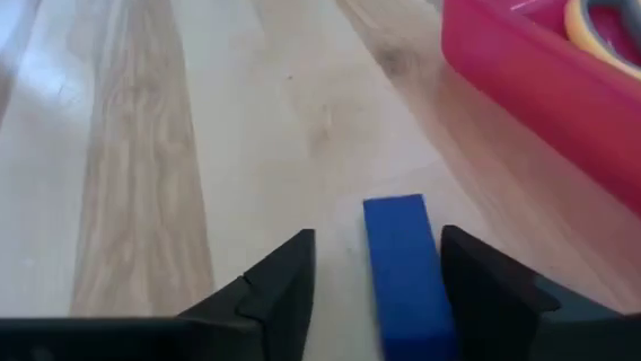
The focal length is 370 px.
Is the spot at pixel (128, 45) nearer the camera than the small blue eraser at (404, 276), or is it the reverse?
small blue eraser at (404, 276)
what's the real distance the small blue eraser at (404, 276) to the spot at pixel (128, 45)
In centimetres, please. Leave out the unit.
18.2
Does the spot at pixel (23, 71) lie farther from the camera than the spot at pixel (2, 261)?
Yes.
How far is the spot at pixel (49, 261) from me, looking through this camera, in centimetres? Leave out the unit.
12.6
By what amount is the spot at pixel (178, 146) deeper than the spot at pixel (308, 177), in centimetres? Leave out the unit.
2.1
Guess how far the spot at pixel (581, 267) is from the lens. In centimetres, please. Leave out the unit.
9.2
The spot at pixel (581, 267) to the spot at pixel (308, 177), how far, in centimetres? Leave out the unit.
8.3
